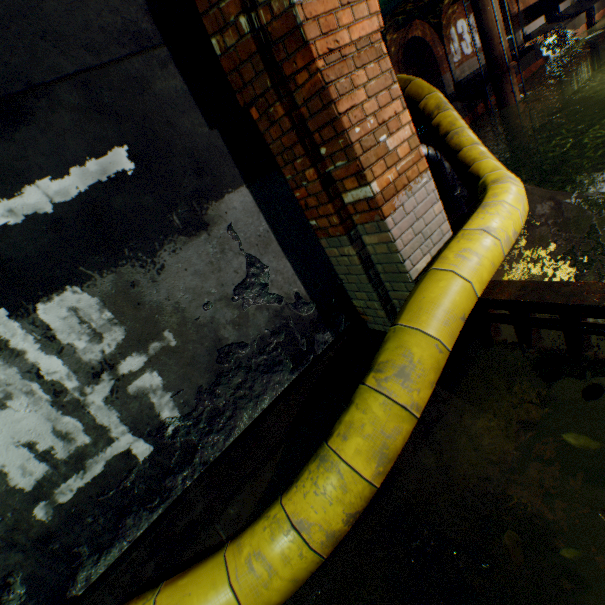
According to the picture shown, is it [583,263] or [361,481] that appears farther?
[583,263]

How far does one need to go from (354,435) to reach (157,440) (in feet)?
4.49

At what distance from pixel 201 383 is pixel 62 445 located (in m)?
0.87

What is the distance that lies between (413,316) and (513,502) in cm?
123

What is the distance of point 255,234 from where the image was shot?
251cm

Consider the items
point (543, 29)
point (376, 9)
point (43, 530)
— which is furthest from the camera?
point (543, 29)

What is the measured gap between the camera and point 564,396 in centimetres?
230

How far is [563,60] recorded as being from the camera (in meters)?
22.1

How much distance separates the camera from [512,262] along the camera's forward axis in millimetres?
3428

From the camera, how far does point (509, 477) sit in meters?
1.97

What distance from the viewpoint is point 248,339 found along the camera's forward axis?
101 inches

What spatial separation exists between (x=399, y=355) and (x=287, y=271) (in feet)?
3.77

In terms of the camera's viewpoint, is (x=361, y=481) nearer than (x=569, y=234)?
Yes

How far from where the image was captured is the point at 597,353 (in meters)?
2.21

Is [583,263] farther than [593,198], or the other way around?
[593,198]

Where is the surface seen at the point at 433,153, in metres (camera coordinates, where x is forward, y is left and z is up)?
(5.35, -2.20, 2.51)

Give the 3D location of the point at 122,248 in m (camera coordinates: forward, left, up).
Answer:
(2.02, 1.14, 0.34)

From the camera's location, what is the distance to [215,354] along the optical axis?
242cm

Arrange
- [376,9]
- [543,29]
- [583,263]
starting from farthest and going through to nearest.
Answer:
[543,29]
[583,263]
[376,9]

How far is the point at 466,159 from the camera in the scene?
3.94 metres

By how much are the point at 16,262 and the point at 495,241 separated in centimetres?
310

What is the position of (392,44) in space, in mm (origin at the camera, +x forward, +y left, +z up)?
(15324, -4365, 12543)

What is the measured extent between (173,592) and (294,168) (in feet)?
9.11
